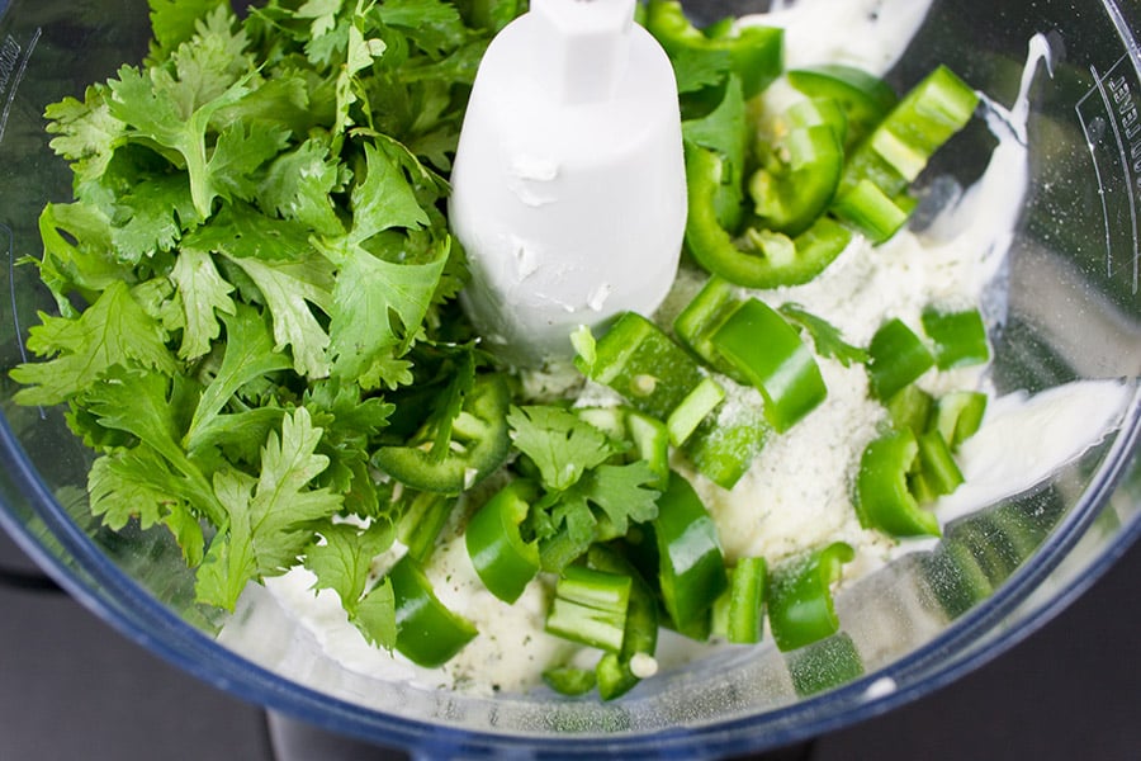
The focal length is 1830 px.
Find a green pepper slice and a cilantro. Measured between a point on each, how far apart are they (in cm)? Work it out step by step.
Green pepper slice: at (902, 154), depth ≈ 38.3 cm
Cilantro: at (266, 514), depth ≈ 31.5 cm
Gap across the image ≈ 14.1 cm
Depth gap = 38.3 - 31.5 = 6.8 cm
Straight-line distance = sqrt(gap across the image^2 + depth gap^2) = sqrt(14.1^2 + 6.8^2) = 15.7 cm
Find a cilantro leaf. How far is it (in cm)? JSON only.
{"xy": [186, 98], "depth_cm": 32.9}
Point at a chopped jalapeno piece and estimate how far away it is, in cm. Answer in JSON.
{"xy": [756, 250], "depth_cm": 36.6}
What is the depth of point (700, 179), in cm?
36.0
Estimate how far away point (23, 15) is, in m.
0.34
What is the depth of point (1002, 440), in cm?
36.3
